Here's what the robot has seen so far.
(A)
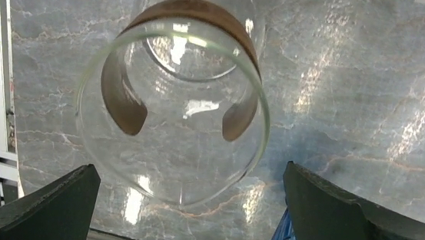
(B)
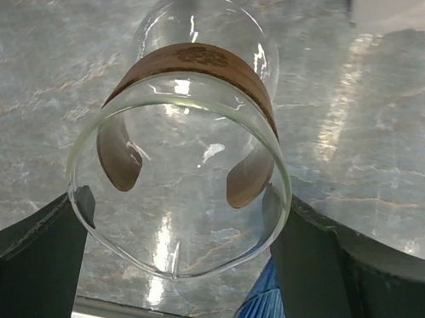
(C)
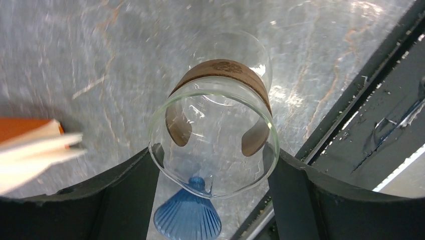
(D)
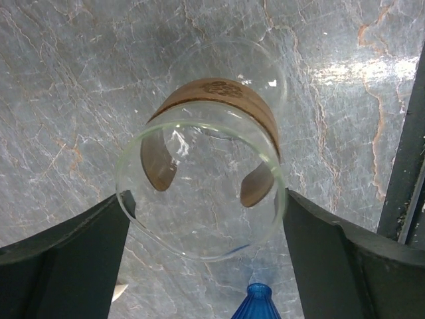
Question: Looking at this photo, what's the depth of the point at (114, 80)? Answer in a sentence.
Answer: Looking through the camera, the point at (114, 80) is about 24.3cm away.

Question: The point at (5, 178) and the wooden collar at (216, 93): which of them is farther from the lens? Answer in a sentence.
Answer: When the point at (5, 178) and the wooden collar at (216, 93) are compared by camera distance, the farther is the point at (5, 178).

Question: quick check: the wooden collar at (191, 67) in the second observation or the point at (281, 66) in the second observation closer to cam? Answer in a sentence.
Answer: Between the wooden collar at (191, 67) in the second observation and the point at (281, 66) in the second observation, the one closer to the camera is the wooden collar at (191, 67) in the second observation.

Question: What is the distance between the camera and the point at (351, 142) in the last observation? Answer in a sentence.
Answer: From where the picture was taken, the point at (351, 142) in the last observation is about 23.7cm away.

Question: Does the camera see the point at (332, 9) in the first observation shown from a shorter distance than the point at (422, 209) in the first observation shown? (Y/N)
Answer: Y

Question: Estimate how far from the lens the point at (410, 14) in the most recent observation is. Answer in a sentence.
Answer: The range from the camera to the point at (410, 14) in the most recent observation is 18.4cm.

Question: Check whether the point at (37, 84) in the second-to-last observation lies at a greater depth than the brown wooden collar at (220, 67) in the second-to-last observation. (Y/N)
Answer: Y

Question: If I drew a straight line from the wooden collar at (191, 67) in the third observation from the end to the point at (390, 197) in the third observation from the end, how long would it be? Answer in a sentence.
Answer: distance from the wooden collar at (191, 67) in the third observation from the end to the point at (390, 197) in the third observation from the end is roughly 22.2cm

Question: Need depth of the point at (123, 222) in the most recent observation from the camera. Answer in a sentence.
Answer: Along the camera's viewing axis, the point at (123, 222) in the most recent observation is 13.1cm out.

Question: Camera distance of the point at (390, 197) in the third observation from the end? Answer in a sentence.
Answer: The camera sees the point at (390, 197) in the third observation from the end at a depth of 28.7cm.

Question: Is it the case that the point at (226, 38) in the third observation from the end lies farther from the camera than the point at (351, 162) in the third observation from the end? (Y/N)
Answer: N

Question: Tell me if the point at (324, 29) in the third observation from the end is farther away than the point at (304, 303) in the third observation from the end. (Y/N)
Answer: Y

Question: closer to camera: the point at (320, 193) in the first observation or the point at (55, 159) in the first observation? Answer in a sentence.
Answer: For the point at (320, 193) in the first observation versus the point at (55, 159) in the first observation, closer to the camera is the point at (320, 193) in the first observation.

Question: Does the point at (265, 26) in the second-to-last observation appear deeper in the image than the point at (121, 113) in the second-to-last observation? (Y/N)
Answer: N

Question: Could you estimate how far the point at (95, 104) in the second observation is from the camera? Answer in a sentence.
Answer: Along the camera's viewing axis, the point at (95, 104) in the second observation is 26.0cm out.

